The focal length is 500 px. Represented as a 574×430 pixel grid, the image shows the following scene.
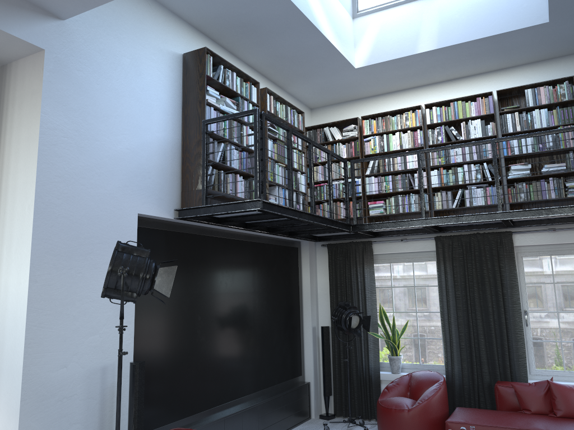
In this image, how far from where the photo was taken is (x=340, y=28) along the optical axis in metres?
6.06

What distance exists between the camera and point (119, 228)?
161 inches

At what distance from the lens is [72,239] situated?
3.68 metres

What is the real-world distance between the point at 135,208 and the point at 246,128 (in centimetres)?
172

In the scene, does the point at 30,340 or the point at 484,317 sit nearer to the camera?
the point at 30,340

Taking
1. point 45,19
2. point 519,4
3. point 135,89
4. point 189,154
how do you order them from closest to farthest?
point 45,19
point 135,89
point 189,154
point 519,4

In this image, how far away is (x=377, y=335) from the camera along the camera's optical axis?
6552 mm

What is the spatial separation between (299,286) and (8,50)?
4722 mm

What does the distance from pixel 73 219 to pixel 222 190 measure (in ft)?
5.27

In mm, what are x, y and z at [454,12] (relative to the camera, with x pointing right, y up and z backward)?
(1988, 2171, -5901)

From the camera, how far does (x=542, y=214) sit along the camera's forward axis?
17.2 ft

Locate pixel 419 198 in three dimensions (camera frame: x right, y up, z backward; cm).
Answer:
(175, -4, -654)

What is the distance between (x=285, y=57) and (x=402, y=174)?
7.27 feet

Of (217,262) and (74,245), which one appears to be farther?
(217,262)

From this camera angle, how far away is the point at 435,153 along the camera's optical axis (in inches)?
258

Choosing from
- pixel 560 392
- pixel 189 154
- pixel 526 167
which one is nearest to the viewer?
pixel 189 154

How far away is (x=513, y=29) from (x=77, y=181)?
4.82 meters

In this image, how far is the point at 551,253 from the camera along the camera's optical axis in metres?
6.06

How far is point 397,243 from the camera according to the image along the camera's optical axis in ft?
22.5

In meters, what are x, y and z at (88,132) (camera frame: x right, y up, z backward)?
(-1.57, 0.49, -3.92)

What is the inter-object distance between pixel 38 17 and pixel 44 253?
5.66 ft

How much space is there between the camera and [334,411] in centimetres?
686

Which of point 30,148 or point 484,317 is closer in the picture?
point 30,148
